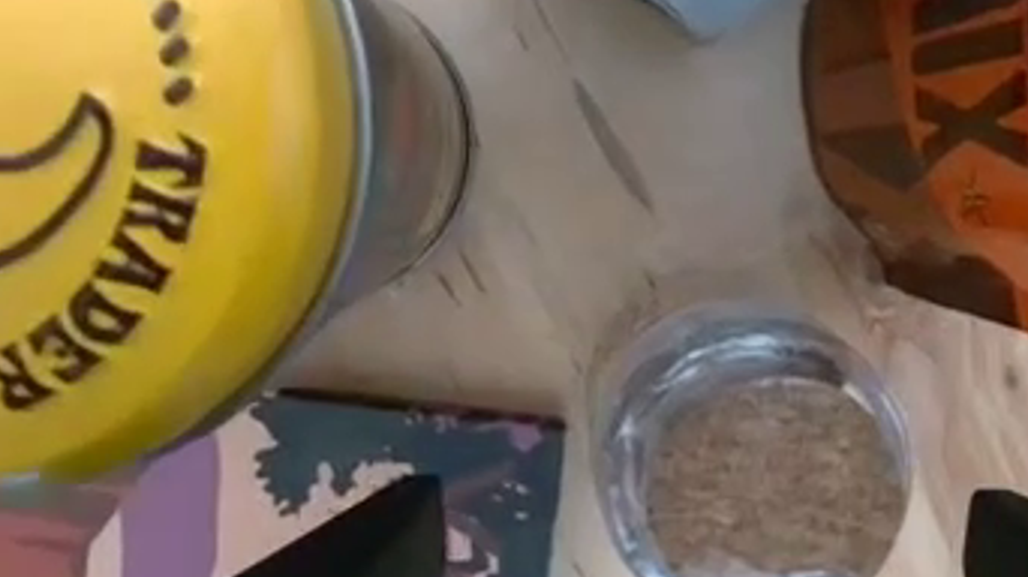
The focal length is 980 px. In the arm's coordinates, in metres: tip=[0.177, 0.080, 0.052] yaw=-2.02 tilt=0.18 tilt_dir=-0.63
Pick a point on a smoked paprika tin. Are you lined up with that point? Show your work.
Smoked paprika tin: pixel (64, 136)
Spot straight below the gripper: (711, 516)
Error right in the image ≈ -0.042 m
Error up in the image ≈ 0.040 m
Image right, in the arm's axes = (cos(yaw), sin(yaw)) = (cos(-2.02), sin(-2.02)) = (-0.434, -0.901)
Image up, in the arm's axes = (-sin(yaw), cos(yaw)) = (0.901, -0.434)
Move = error right * image right + error up * image up = -0.042 * (-0.434, -0.901) + 0.040 * (0.901, -0.434) = (0.054, 0.020) m
New position = tip + move = (0.177, 0.080) + (0.054, 0.020) = (0.231, 0.100) m
Length of the move = sqrt(0.054^2 + 0.020^2) = 0.058 m
Lined up (within 0.02 m)? 0.058 >= 0.02, so no
